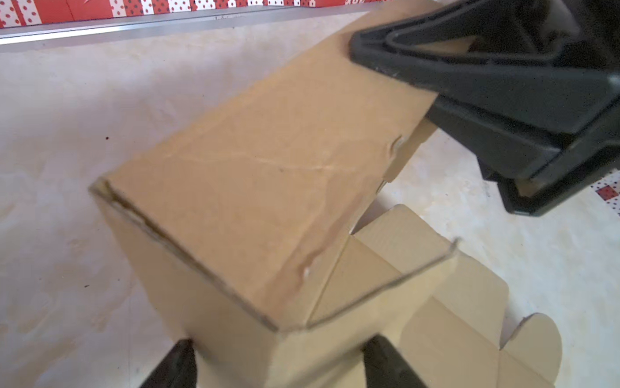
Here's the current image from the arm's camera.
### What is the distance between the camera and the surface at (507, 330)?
Approximately 28.5 centimeters.

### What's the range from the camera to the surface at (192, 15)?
Approximately 34.5 centimeters.

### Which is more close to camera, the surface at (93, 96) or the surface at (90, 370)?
The surface at (90, 370).

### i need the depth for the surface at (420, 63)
Approximately 11.0 centimeters.

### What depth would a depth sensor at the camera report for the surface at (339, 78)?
Approximately 11.0 centimeters.

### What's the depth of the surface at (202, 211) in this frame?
Approximately 6.6 centimeters.

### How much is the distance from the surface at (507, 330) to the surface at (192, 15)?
Approximately 45.0 centimeters.

